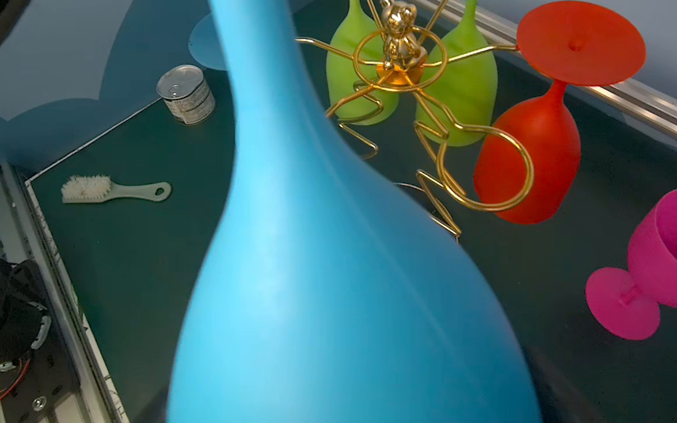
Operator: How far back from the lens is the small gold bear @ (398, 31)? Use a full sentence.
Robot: The small gold bear @ (398, 31) lies at roughly 0.240 m from the camera.
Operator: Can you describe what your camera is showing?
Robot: A large blue glass-like object fills the foreground, with a gold wire rack, green, red and pink goblets, a small can and a white-bristled brush on a dark green surface behind it.
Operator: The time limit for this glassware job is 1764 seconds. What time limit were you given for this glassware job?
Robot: The time limit is 1764 seconds.
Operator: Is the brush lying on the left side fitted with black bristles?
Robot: No, the brush on the left has white bristles.
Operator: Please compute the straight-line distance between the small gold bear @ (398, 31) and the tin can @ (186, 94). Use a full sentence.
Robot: The distance of the small gold bear @ (398, 31) from the tin can @ (186, 94) is about 0.482 m.
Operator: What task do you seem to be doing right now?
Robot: I seem to be handling a blue wine glass near a gold wire rack that holds other glasses.
